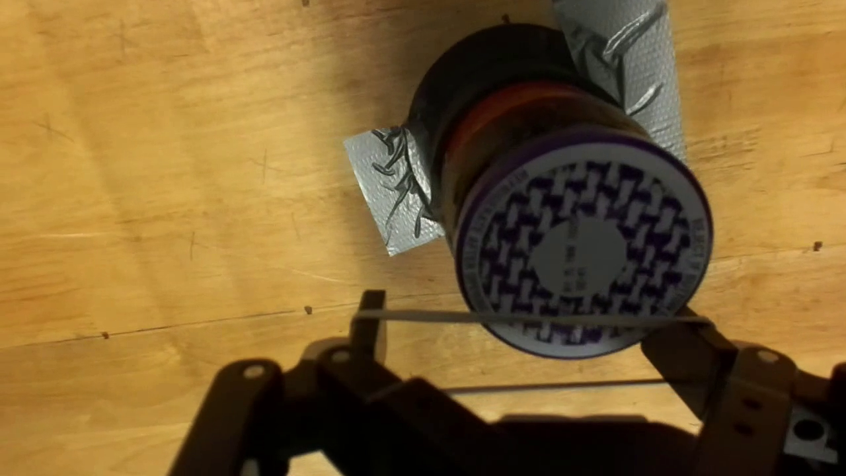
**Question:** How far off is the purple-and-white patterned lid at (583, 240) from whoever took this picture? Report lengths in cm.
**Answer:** The camera is 12.5 centimetres from the purple-and-white patterned lid at (583, 240).

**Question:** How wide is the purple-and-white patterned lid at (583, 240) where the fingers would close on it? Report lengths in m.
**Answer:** About 0.063 metres, judging by the image.

